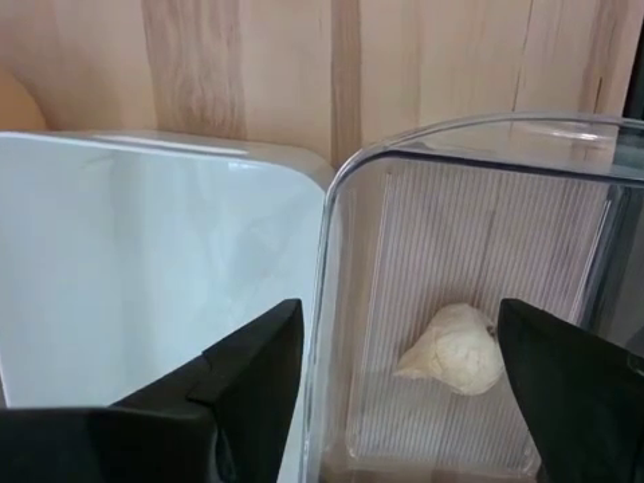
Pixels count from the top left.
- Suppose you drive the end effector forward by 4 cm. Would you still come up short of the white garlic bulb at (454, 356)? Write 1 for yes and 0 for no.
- 1
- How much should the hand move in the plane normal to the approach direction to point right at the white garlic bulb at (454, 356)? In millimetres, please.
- Move the gripper 38 mm to the right and 75 mm down.
